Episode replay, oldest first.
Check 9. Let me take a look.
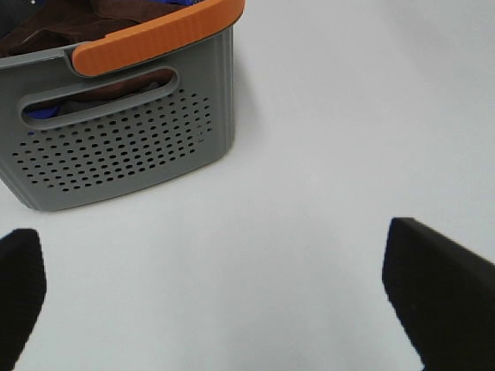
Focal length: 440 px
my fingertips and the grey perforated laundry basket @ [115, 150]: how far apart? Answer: 0.274 meters
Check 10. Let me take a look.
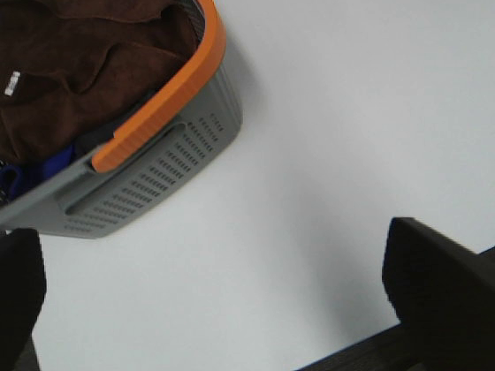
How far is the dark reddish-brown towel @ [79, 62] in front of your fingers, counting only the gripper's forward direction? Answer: 0.378 meters
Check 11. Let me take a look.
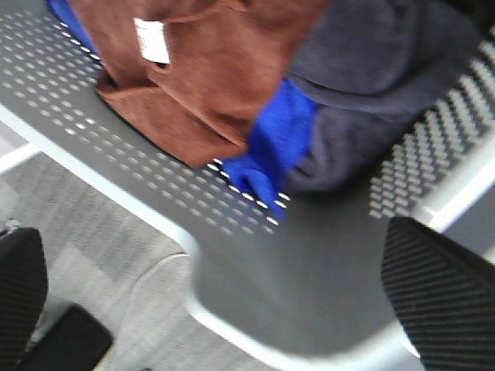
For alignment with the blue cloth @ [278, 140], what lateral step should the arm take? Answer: right by 0.049 meters
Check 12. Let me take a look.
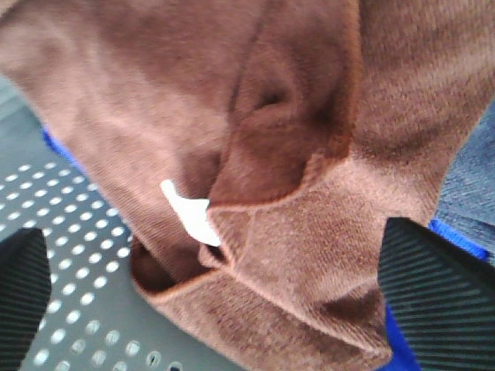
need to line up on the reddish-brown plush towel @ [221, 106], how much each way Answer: right by 0.005 meters; up by 0.025 meters
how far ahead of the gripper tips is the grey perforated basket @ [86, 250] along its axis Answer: 0.091 meters
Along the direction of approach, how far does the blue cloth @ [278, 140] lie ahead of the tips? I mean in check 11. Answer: 0.175 meters
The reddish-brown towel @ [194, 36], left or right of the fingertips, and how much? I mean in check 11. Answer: left by 0.008 meters
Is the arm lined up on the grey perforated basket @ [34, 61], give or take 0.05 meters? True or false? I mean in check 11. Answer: false
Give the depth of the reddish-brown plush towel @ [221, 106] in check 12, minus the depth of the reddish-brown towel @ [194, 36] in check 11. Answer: -0.118 meters
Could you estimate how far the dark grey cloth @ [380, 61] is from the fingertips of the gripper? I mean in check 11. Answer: 0.173 meters
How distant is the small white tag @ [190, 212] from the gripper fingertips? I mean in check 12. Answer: 0.047 meters
